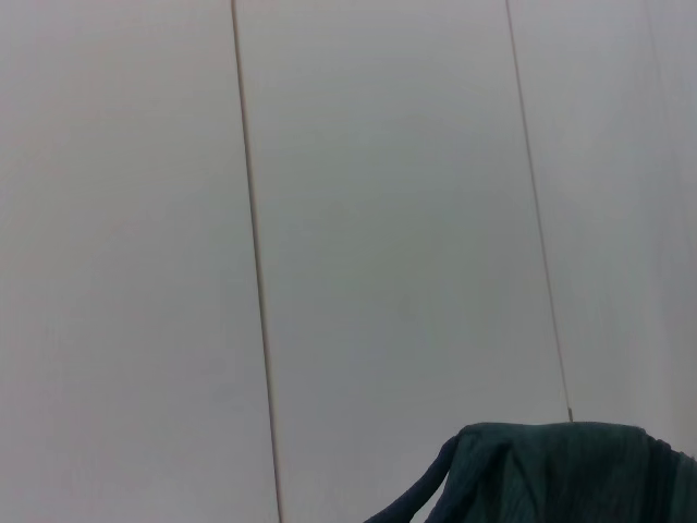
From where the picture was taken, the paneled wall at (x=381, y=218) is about 23.4 in away.
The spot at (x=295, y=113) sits 21.7 in from the camera.
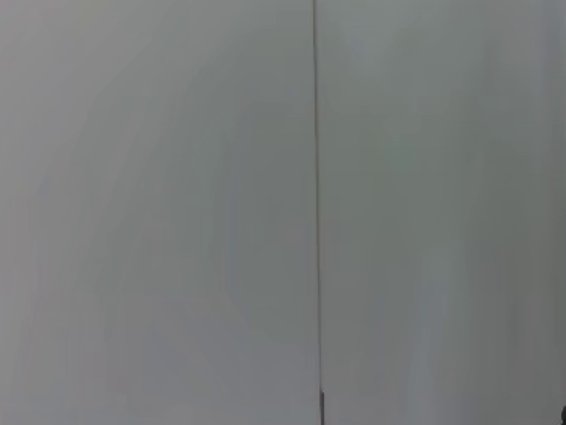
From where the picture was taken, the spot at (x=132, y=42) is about 21.1 in away.
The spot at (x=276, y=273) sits 26.0 in from the camera.
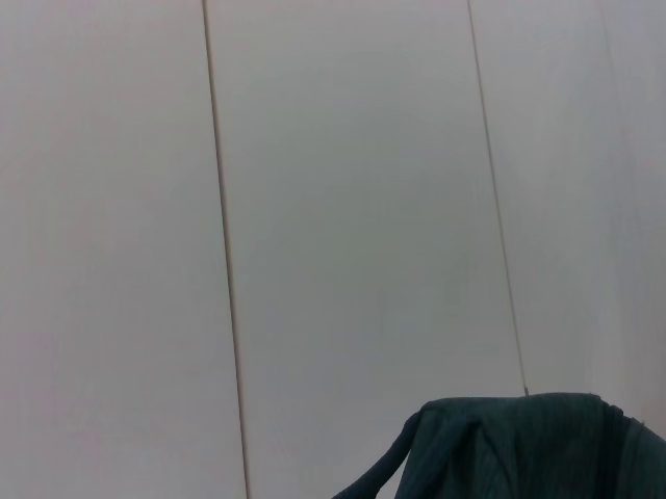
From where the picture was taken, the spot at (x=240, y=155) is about 20.5 in away.
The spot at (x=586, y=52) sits 38.3 in from the camera.
